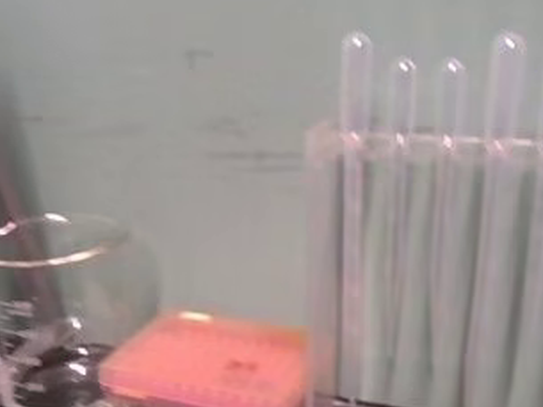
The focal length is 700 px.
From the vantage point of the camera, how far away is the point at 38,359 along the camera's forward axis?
1.298ft

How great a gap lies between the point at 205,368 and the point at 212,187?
117 millimetres

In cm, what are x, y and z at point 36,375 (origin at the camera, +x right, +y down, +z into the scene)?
(-13.7, 10.1, 39.9)

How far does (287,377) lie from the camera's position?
38.3 centimetres

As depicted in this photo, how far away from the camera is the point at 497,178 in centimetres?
37.2

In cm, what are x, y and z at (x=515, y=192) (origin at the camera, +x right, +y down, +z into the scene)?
(12.8, -0.5, 37.1)

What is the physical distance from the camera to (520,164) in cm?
35.7

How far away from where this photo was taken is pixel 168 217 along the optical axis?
0.464 metres

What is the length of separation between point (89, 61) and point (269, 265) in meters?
0.172

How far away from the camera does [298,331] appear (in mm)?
431

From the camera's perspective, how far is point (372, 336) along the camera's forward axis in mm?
429

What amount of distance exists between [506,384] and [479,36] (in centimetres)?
20.1

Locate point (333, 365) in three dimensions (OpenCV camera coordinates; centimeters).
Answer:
(3.9, 10.1, 43.1)

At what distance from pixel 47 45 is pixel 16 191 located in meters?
0.096

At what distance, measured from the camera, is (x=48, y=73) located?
1.520ft

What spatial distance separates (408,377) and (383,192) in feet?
0.398

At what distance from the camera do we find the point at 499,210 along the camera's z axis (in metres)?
0.377

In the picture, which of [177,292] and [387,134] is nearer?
[387,134]

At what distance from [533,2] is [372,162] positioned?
0.112 meters

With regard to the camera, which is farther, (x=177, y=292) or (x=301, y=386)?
(x=177, y=292)
